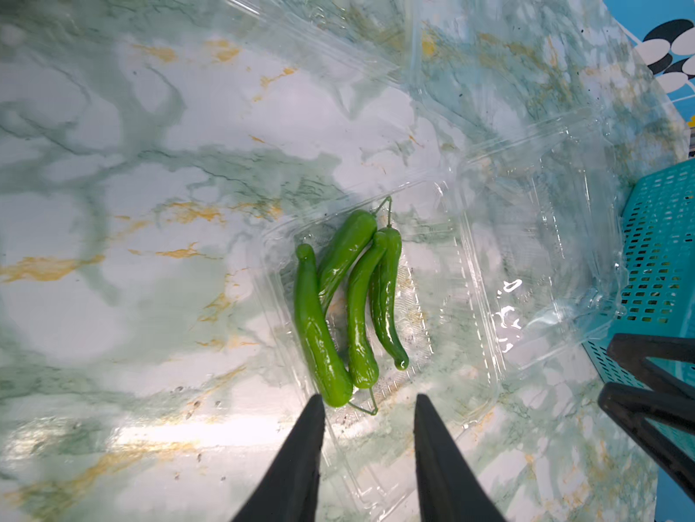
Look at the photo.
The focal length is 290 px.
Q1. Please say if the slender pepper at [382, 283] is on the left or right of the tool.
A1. Right.

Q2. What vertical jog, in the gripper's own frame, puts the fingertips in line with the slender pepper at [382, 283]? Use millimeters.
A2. 30 mm down.

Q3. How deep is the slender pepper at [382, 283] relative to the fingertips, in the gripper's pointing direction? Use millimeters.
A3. About 115 mm.

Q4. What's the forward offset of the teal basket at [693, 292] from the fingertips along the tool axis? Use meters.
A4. About 0.172 m.

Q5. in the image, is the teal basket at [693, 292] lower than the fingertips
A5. No.

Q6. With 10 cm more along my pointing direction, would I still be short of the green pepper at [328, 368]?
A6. No.

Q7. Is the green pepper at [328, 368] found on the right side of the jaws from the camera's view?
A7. No.

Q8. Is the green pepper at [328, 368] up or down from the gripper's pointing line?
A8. Down.

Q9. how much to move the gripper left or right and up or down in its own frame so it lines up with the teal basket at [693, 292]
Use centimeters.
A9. 32.3 cm to the right and 8.0 cm down.

